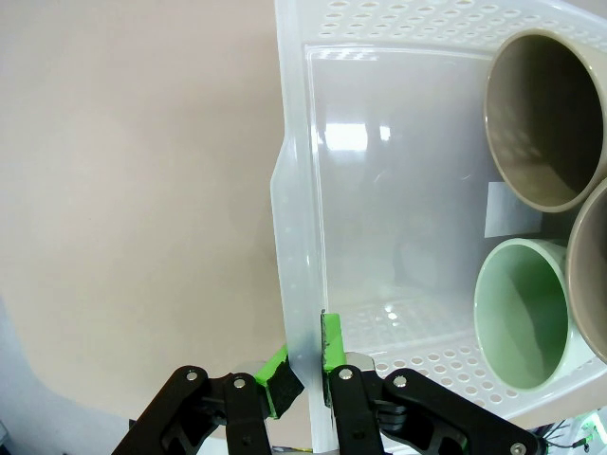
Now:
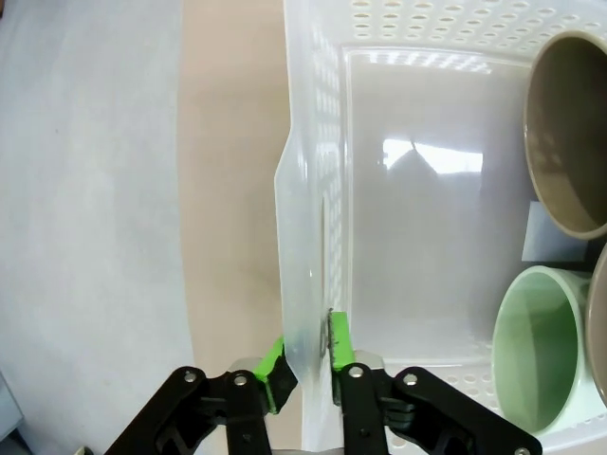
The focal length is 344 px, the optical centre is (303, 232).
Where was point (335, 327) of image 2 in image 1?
moved
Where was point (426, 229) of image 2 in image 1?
[44, 163]
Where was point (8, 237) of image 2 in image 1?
out of view
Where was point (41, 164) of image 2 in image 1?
out of view
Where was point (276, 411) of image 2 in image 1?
on the gripper
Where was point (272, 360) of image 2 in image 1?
on the gripper
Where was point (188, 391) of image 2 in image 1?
on the gripper
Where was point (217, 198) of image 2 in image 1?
out of view
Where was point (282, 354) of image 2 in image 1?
on the gripper
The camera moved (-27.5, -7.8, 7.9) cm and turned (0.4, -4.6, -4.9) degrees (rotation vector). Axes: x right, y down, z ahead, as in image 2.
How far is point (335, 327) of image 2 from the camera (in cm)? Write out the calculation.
In image 1: it moved, so can't triangulate
Depth ≈ 13.4 cm
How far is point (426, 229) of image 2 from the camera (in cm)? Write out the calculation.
In image 1: (44, 163)
Lens distortion: too large to triangulate
Depth ≈ 18.3 cm
